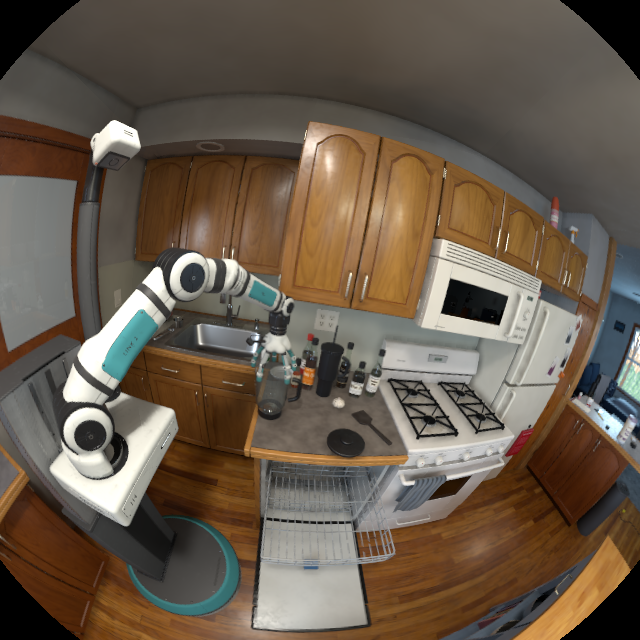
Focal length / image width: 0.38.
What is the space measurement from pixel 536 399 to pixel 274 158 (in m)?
2.35

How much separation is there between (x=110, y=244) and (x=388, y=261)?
160.5cm

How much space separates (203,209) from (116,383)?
1.33 m

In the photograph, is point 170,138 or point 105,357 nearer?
point 105,357

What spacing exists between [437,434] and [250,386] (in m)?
1.01

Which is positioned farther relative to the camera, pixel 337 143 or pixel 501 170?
pixel 501 170

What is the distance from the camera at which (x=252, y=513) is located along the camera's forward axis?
1156mm

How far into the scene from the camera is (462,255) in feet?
2.71

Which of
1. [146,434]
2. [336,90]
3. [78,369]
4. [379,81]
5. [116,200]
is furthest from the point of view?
[116,200]

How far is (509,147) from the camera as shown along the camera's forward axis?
0.78 meters

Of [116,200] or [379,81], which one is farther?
[116,200]

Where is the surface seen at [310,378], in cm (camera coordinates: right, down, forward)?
(-4.5, 27.6, 111.2)

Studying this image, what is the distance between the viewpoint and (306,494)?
1.26 meters

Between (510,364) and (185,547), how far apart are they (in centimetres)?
199.0

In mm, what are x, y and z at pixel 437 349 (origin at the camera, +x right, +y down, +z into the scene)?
(703, 176, 1318)

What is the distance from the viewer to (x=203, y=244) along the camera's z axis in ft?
4.47

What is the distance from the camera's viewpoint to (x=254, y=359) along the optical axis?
868 mm

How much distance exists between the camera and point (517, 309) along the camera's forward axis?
0.88m

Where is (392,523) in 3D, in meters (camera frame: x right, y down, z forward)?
(0.450, 1.264, 1.072)

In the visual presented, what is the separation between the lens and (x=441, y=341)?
54.03 inches

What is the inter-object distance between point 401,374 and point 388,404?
275mm

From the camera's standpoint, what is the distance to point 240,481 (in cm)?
138.0

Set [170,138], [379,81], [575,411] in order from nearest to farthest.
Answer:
[379,81] < [170,138] < [575,411]
